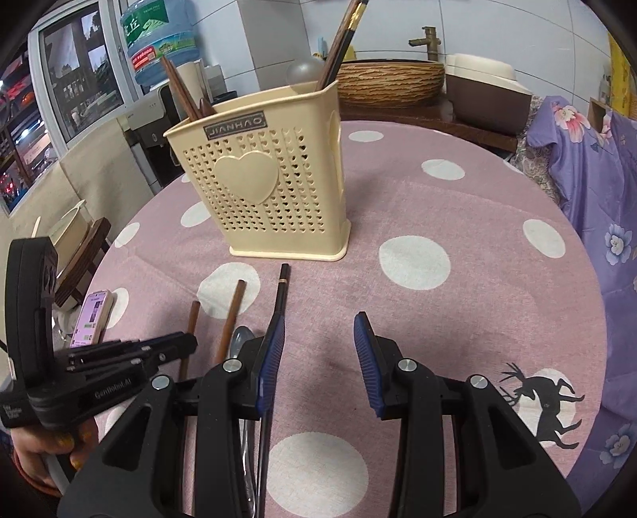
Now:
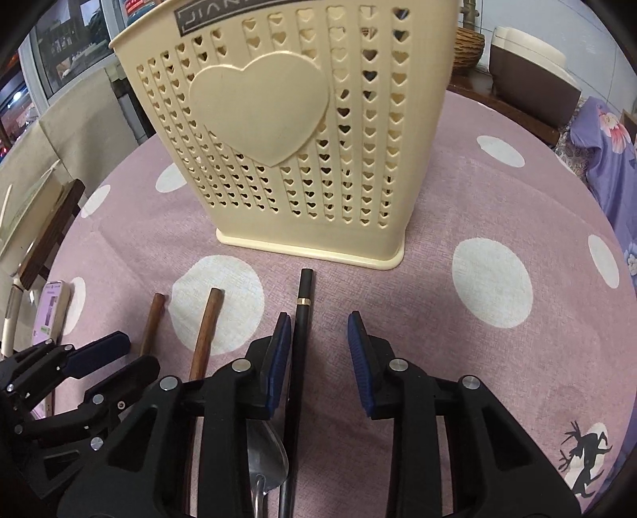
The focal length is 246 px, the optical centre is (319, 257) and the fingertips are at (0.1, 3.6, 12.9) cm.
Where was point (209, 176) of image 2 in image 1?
[225, 212]
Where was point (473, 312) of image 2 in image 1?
[394, 281]
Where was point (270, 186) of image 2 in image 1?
[259, 215]
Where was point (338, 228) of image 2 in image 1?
[300, 238]
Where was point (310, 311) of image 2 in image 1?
[286, 286]
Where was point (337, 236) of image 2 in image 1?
[301, 243]
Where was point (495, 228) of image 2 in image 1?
[420, 227]
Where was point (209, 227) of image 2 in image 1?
[224, 247]
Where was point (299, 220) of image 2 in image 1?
[278, 234]
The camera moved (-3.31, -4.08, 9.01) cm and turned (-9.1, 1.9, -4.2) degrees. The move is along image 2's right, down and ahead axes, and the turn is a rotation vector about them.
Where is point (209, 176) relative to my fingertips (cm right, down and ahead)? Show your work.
Same point in image 1: (225, 212)
Lens distortion: too large to triangulate
Depth by eye ≈ 11.8 cm
Right of the camera ≈ -5.9 cm
Down from the camera ≈ -4.4 cm
Offset = (right, down, depth) - fingertips = (-5.9, -4.4, 11.8) - (0.1, 3.6, 12.9) = (-6.0, -8.0, -1.1) cm
Between the fingers? no
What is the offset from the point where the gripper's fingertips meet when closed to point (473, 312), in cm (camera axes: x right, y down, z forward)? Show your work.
Same point in image 1: (394, 281)
Lens distortion: too large to triangulate
Depth by eye ≈ 12.3 cm
Right of the camera ≈ 9.2 cm
Down from the camera ≈ 3.3 cm
Offset = (right, down, depth) - fingertips = (9.2, 3.3, 12.3) - (0.1, 3.6, 12.9) = (9.1, -0.3, -0.6) cm
Between the fingers? no
